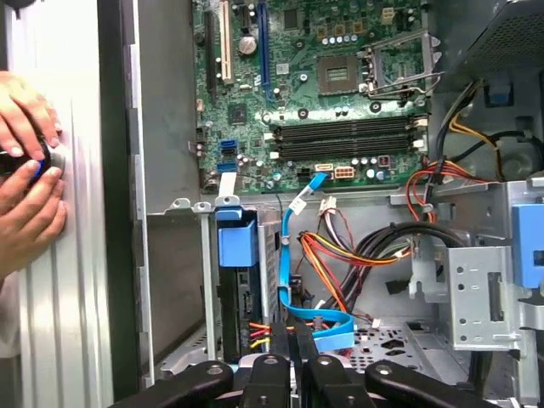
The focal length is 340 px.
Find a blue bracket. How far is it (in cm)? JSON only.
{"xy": [528, 216], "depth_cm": 18.0}
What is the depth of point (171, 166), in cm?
32.3
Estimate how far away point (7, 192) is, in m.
0.38
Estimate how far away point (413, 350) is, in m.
0.29
